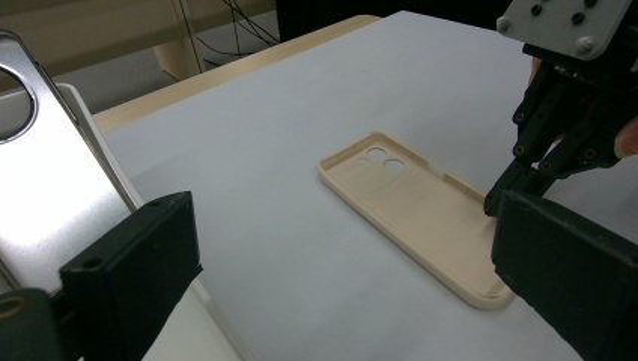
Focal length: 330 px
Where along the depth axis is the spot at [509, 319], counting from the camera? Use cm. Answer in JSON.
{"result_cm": 19.0}
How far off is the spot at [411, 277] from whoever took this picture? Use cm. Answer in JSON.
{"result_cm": 21.2}
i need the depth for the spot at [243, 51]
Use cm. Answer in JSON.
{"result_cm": 210.9}
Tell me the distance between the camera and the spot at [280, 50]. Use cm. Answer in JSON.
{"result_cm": 55.3}
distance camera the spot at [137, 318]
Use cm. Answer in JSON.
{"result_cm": 6.8}
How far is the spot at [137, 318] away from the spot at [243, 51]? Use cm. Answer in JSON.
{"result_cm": 226.3}
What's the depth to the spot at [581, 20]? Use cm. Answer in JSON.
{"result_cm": 15.1}
